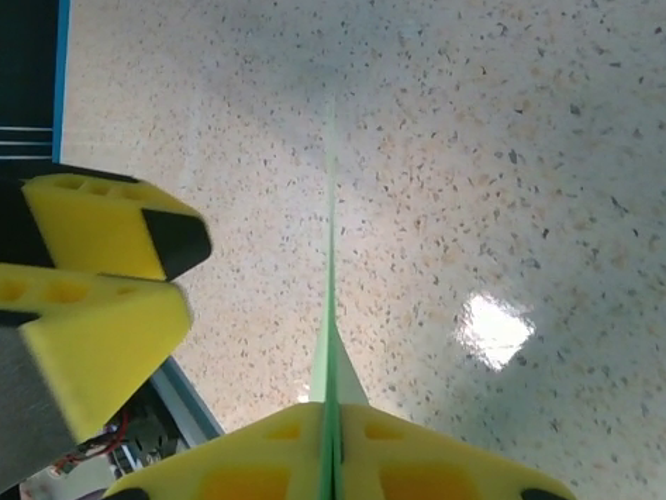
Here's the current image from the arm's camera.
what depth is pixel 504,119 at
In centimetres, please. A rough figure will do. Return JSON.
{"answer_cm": 20}
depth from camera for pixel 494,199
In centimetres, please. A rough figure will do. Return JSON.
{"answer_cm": 21}
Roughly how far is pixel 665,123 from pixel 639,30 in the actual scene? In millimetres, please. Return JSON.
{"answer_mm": 29}
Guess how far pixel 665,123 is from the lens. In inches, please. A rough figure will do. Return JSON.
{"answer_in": 6}
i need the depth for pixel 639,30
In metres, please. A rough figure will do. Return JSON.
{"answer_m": 0.16}
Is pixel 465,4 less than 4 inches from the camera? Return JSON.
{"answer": false}
